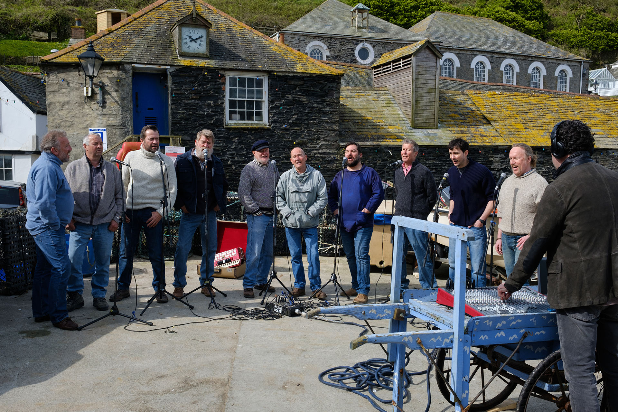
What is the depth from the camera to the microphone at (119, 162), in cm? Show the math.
Edge pixels: (109, 160), (129, 165)
Actual span parallel to the image plane: about 23.8 cm
Apparent span = sqrt((129 - 109)^2 + (165 - 160)^2) = 21 px
Focal length: about 500 px
Depth = focal length * actual span / apparent span = 500 * 23.8 / 21 = 566.7 cm
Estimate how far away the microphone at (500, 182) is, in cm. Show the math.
Edge pixels: (504, 172), (496, 189)
Actual span parallel to the image plane: about 20.0 cm
Apparent span = sqrt((504 - 496)^2 + (189 - 172)^2) = 19 px
Depth = focal length * actual span / apparent span = 500 * 20.0 / 19 = 526.3 cm
